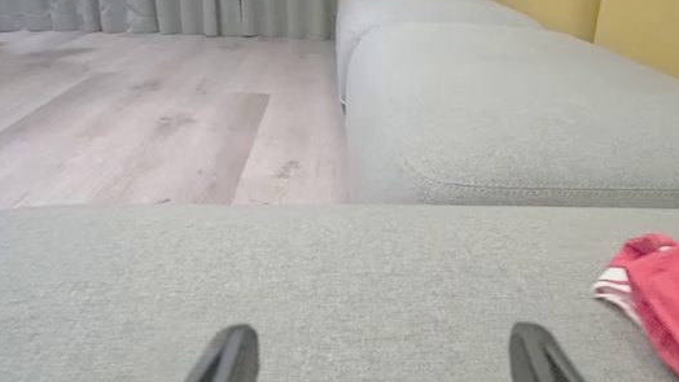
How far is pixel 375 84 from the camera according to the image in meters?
1.06

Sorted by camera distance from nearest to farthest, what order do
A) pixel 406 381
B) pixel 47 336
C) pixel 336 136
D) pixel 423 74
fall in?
1. pixel 406 381
2. pixel 47 336
3. pixel 423 74
4. pixel 336 136

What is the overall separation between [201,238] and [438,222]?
0.497 ft

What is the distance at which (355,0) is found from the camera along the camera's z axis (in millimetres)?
2344

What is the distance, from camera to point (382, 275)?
13.12 inches

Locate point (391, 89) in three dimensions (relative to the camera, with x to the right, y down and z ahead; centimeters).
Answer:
(7.8, -14.5, 95.5)

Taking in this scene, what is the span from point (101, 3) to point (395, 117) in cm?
322.0

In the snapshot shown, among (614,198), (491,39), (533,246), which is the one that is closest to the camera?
(533,246)

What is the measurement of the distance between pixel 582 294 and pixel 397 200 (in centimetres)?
36.9

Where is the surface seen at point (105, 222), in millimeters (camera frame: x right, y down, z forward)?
(-153, 21, 426)

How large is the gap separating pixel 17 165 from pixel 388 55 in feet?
3.30

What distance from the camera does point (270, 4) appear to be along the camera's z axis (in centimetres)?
363.8

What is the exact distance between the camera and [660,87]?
930 millimetres

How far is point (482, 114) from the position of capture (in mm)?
750

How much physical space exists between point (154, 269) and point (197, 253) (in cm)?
2.8

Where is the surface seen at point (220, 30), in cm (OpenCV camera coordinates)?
(-63.9, -86.1, 368.1)

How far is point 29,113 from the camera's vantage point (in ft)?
6.80

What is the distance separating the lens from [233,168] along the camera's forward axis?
64.53 inches

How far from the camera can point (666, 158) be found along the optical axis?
64.7 cm

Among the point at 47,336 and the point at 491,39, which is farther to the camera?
the point at 491,39

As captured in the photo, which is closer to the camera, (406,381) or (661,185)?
(406,381)

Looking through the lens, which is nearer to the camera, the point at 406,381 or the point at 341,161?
the point at 406,381

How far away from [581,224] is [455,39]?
885 mm
